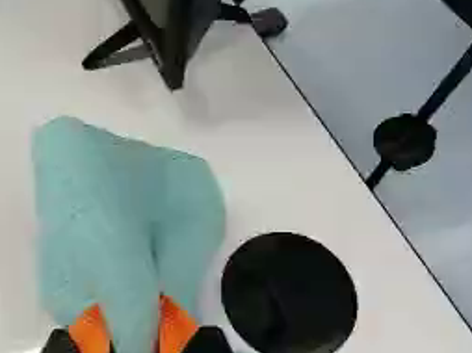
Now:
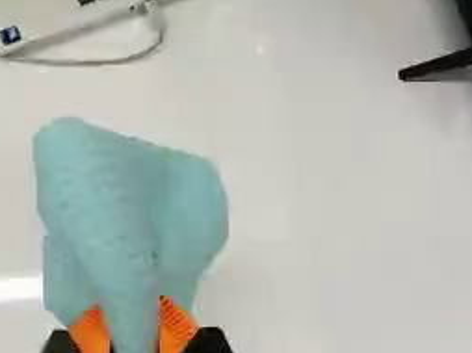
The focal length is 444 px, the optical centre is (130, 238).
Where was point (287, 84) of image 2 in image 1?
out of view
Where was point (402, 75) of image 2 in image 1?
[86, 64]
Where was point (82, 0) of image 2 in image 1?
out of view
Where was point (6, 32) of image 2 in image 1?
out of view
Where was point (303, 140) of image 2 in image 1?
out of view
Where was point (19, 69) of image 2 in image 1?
out of view
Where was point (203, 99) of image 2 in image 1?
out of view
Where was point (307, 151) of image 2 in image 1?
out of view
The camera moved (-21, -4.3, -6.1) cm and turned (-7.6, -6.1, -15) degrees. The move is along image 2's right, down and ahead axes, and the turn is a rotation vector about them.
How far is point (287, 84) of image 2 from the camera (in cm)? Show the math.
Match in image 1: out of view, so can't triangulate
Depth by eye ≈ 41.8 cm
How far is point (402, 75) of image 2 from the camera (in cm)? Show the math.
Match in image 1: (86, 64)
Lens distortion: small
With the camera's turn undone = (86, 64) rotated by (7.6, 6.1, 15) degrees = (189, -7)
Parallax in x = 189 − 402 = -213 px
Pixels from centre = 189 − 130 = 59 px
Depth = (focal length × move right − pixels from centre × move ahead) / parallax = (444 × (-21) − 59 × (-6.1)) / (-213) = (-9324 − (-359.9)) / (-213) = -8964.1 / (-213) = 42.1 cm
